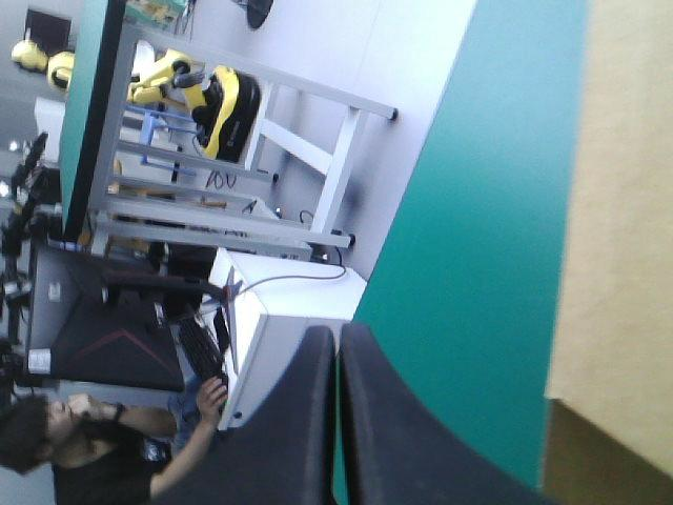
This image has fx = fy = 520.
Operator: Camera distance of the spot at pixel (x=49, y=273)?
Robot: 164.5 cm.
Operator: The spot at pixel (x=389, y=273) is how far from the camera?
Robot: 65.3 cm.
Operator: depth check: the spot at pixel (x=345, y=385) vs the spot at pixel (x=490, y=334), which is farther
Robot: The spot at pixel (x=490, y=334).
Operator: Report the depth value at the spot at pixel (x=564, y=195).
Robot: 46.7 cm.
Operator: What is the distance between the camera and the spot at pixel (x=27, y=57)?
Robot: 471.0 cm.
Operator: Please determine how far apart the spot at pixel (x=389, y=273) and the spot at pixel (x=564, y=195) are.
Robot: 24.5 cm.
